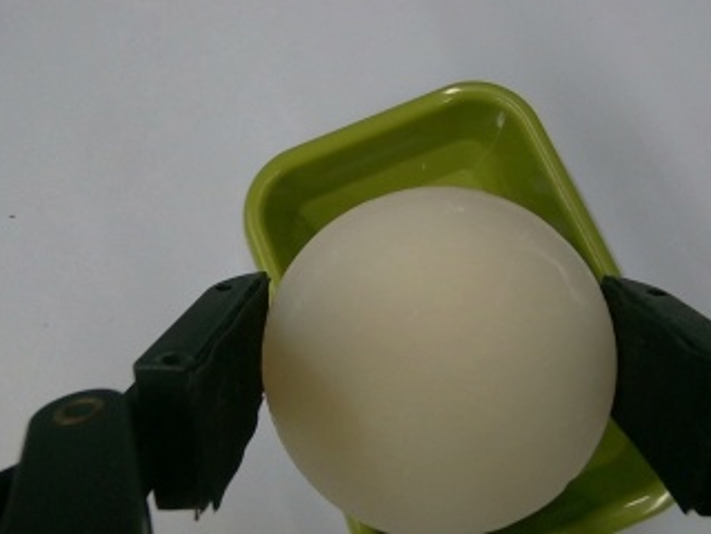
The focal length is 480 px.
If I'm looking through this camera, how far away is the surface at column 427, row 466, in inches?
Looks like 3 in.
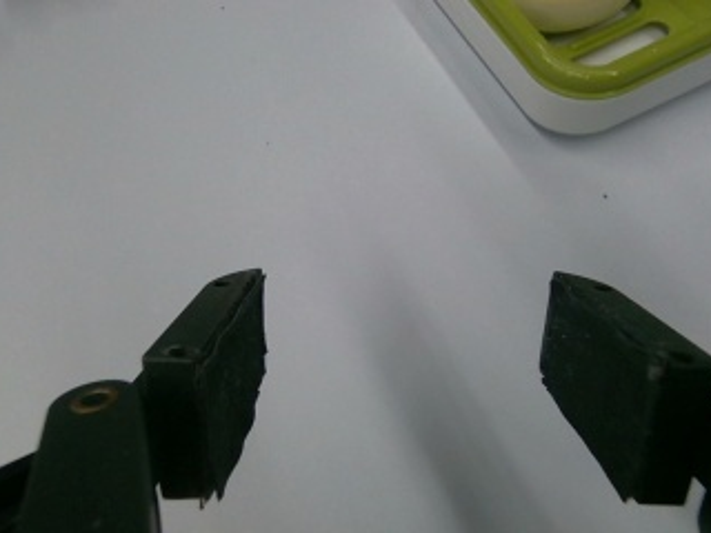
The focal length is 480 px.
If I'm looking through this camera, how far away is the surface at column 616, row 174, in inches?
Looks like 7 in.
